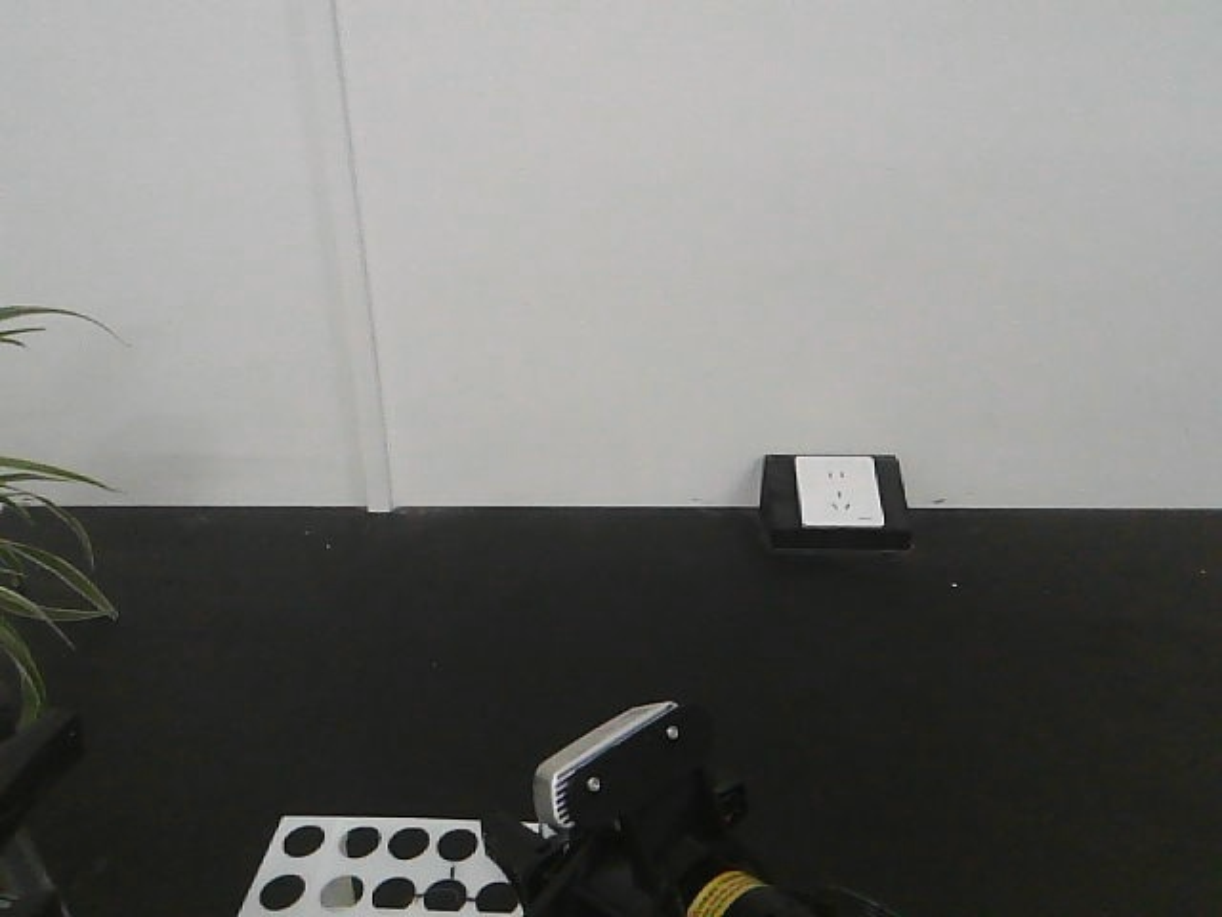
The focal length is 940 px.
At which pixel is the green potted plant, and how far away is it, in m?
(35, 488), 1.071 m
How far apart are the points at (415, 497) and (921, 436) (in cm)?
57.4
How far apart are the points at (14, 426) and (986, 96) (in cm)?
107.8
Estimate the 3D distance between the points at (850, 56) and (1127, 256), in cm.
35.3
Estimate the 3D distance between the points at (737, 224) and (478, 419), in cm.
34.8
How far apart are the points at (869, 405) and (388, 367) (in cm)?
52.3
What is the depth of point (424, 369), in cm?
101.0
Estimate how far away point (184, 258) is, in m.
0.969
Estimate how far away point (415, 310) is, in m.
0.981
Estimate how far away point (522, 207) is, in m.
0.939
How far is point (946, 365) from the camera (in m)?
1.011
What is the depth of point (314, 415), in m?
1.036
